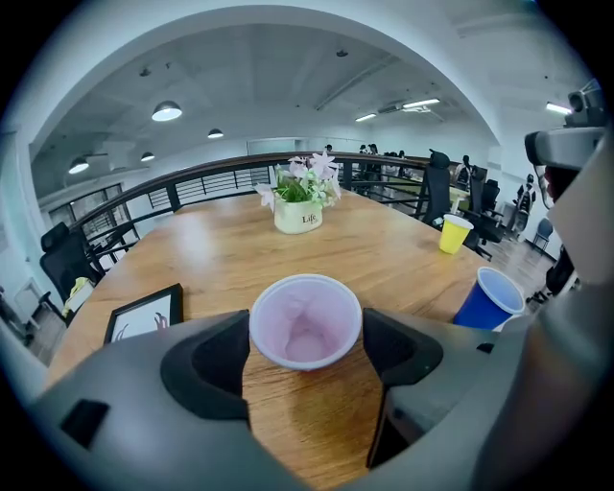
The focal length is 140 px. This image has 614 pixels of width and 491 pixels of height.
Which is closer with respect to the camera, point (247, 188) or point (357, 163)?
point (357, 163)

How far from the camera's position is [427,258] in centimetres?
25.9

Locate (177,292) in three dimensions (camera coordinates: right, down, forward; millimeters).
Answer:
(-207, 79, 178)

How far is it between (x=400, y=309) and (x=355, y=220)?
1.036 ft

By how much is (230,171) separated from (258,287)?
90.5 cm

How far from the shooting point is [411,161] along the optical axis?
3.630 ft

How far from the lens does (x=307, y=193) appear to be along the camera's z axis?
0.958 feet

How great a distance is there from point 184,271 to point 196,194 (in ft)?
21.167

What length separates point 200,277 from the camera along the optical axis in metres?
0.223

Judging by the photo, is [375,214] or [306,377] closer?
[306,377]

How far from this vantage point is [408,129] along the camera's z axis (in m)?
3.888

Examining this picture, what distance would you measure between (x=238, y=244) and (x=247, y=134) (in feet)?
20.252

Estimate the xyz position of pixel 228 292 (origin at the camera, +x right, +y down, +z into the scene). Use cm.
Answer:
(-12.1, 7.5, 20.1)

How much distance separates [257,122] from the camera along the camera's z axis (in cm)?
429.5

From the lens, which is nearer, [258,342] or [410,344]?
[410,344]

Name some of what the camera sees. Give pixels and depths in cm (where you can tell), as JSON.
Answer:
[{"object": "blue cup", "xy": [489, 299]}, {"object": "pale pink cup", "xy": [305, 318], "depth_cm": 10.4}]

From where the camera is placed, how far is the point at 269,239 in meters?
0.338

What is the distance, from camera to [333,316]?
0.324ft
